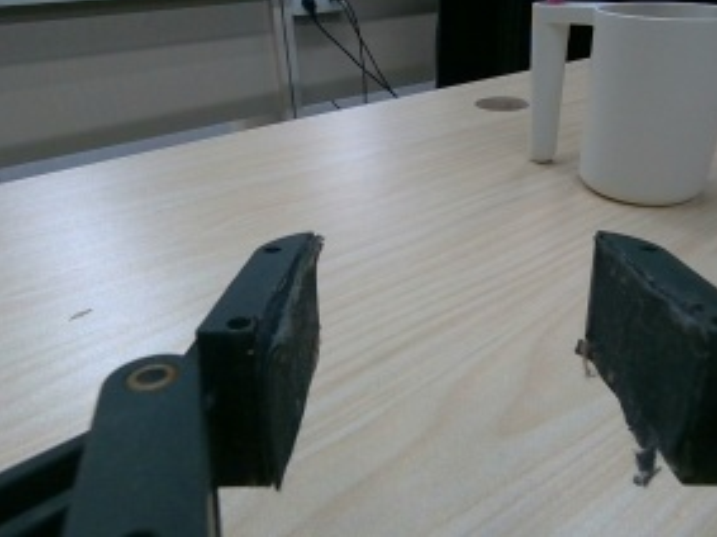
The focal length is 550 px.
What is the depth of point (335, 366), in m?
0.198
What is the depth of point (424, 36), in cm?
177.4
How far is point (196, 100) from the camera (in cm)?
146.6
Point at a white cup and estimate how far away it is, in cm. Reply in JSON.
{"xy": [670, 46], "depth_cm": 25.6}
